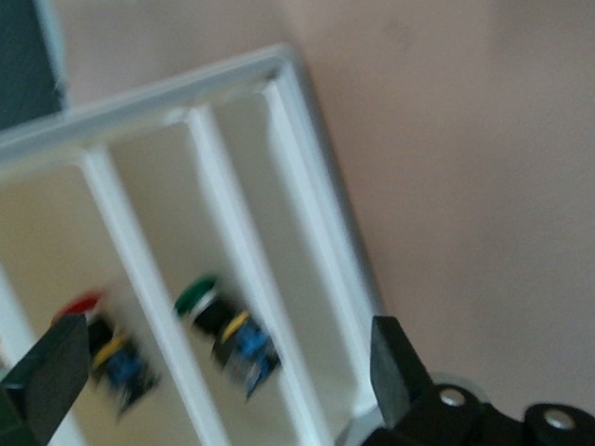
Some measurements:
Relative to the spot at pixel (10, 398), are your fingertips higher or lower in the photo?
In the photo, the fingertips appear higher than the spot at pixel (10, 398).
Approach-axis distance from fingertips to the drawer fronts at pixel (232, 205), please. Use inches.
Roughly 5.2in ahead of the tips.
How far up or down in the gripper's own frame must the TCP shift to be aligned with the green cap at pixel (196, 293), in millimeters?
The gripper should go 43mm down.
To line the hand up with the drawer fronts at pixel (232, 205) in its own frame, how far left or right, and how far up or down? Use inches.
You'd move 0.2in to the left and 0.9in up.
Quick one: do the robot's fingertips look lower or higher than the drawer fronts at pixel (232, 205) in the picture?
In the picture, the robot's fingertips appear lower than the drawer fronts at pixel (232, 205).
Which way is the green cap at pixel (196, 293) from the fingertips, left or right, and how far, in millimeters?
Probably 33mm to the left.
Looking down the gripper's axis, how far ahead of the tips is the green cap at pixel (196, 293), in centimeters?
16.2cm from the fingertips.
